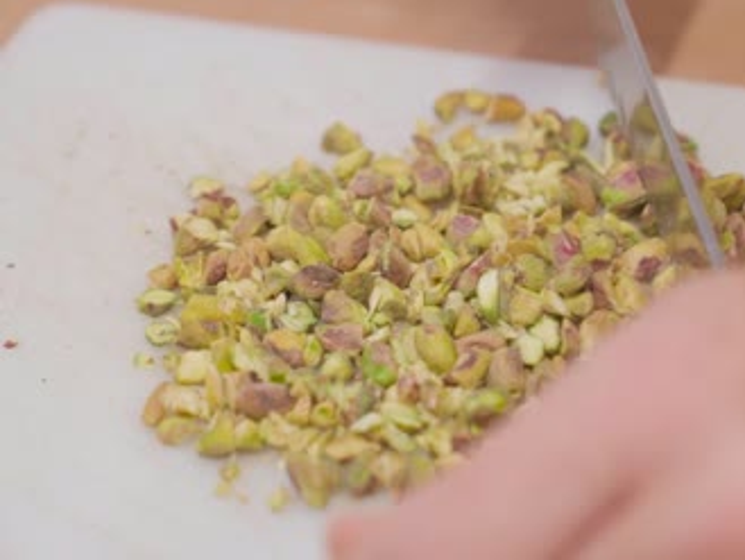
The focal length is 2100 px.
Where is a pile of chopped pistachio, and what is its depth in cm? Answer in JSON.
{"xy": [415, 289], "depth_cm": 47.7}
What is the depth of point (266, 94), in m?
0.53
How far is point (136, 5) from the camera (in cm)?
56.8
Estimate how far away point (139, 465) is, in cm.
44.6
